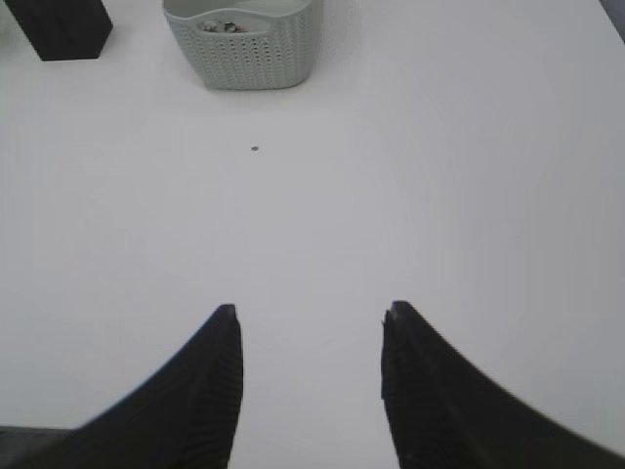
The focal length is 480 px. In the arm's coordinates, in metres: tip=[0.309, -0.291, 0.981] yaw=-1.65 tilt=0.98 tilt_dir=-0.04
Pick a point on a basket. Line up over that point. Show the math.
Basket: at (270, 54)
Going straight down, the gripper lands at: (325, 433)
Error right in the image ≈ -0.044 m
Error up in the image ≈ 0.338 m
Image right, in the arm's axes = (cos(yaw), sin(yaw)) = (cos(-1.65), sin(-1.65)) = (-0.079, -0.997)
Image up, in the arm's axes = (-sin(yaw), cos(yaw)) = (0.997, -0.079)
Move = error right * image right + error up * image up = -0.044 * (-0.079, -0.997) + 0.338 * (0.997, -0.079) = (0.340, 0.017) m
Target = tip + move = (0.309, -0.291) + (0.340, 0.017) = (0.649, -0.274) m
Distance to move = sqrt(0.340^2 + 0.017^2) = 0.340 m
Lined up before moving (within 0.02 m)? 0.340 >= 0.02, so no
